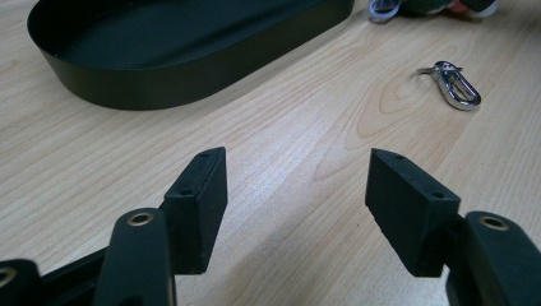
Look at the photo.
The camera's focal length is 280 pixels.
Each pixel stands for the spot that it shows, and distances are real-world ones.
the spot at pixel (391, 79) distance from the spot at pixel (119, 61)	206 millimeters
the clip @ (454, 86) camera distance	202 millimeters
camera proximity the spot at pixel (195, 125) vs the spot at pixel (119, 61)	The spot at pixel (195, 125)
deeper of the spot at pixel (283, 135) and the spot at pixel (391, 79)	The spot at pixel (391, 79)
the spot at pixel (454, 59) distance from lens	233 millimeters
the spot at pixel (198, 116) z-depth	177 millimeters
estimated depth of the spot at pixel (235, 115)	179 millimeters
